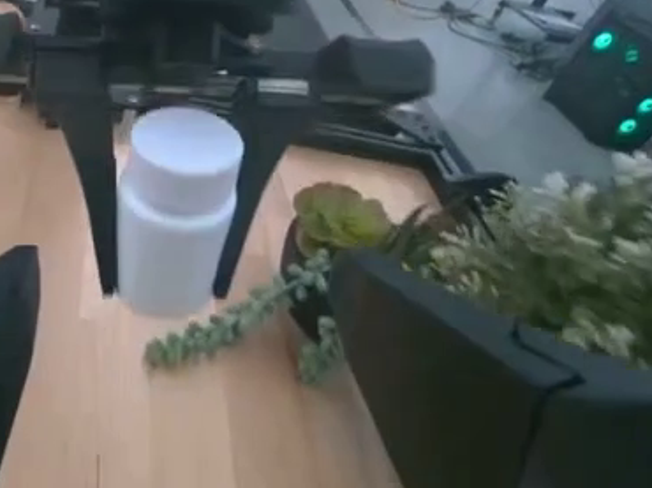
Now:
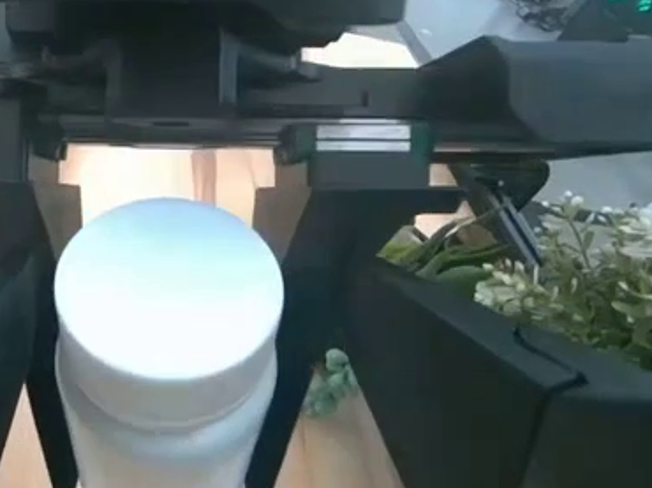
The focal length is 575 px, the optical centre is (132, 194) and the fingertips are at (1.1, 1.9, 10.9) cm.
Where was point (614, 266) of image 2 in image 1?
[535, 222]
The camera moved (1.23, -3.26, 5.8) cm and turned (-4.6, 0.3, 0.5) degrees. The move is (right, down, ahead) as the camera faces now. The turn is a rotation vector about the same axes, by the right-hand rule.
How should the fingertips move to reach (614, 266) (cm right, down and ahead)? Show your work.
In image 1: (535, 222)
Lens distortion: small
Without the rotation = (535, 222) rotated by (4.6, -0.3, -0.5) degrees = (530, 172)
Shift in y = 172 − 266 = -94 px
Pixels from centre = 172 − 194 = -22 px
Depth = (focal length × move down − pixels from centre × move ahead) / shift = (575 × (-3.26) − (-22) × 5.8) / (-94) = (-1874.5 − (-127.6)) / (-94) = -1746.9 / (-94) = 18.6 cm
Right of the camera ≈ 15.8 cm
Down from the camera ≈ 2.4 cm
From the fingertips = (right, down, depth) − fingertips = (15.8, 2.4, 18.6) − (1.1, 1.9, 10.9) = (14.7, 0.5, 7.7) cm
If I closed now, would that point be between the fingertips? no
